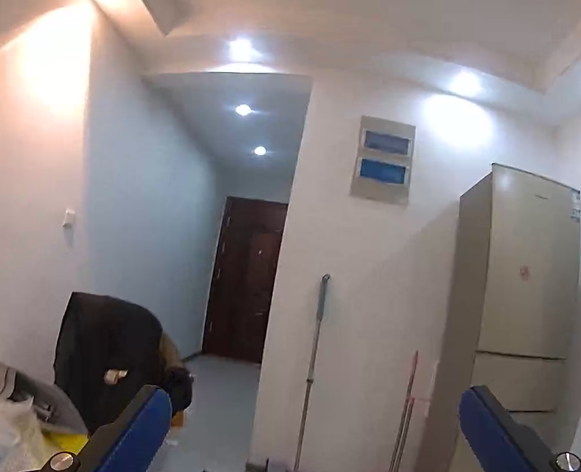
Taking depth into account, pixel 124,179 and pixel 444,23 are 229 centimetres apart.
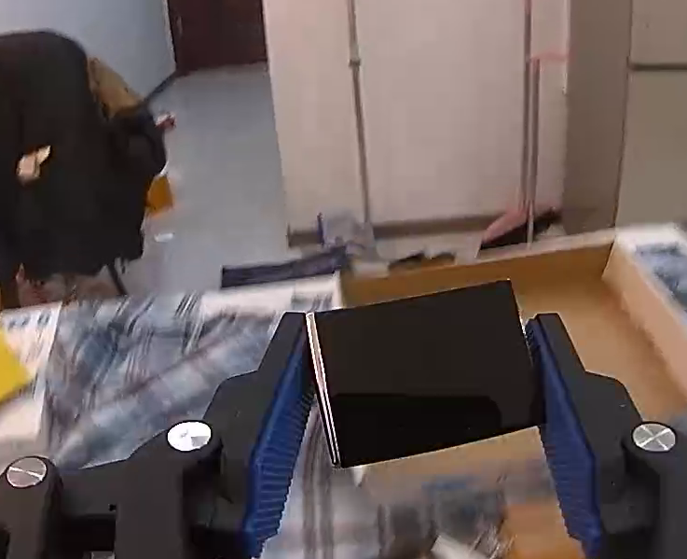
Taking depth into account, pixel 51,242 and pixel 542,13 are 155 centimetres apart.
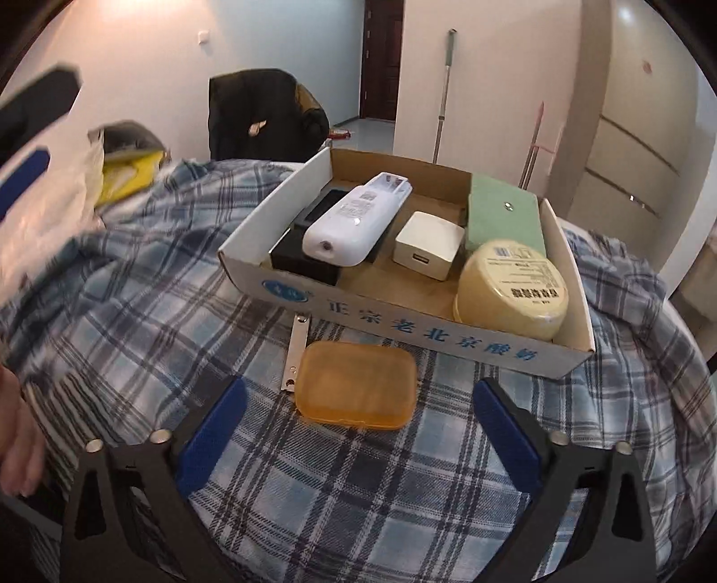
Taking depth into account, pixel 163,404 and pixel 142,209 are 24 centimetres apart.
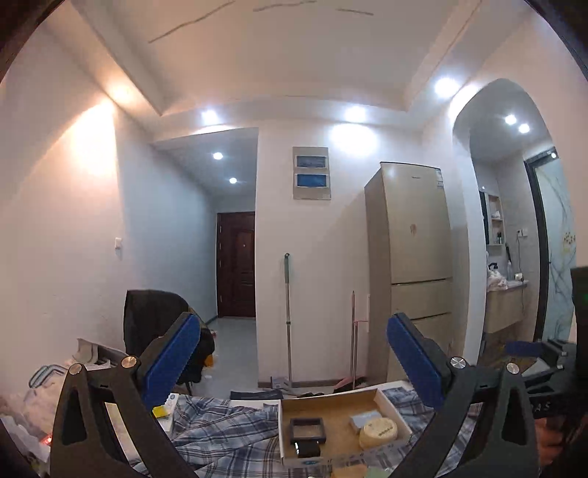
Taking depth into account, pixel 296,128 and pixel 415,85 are 120 centimetres apart.
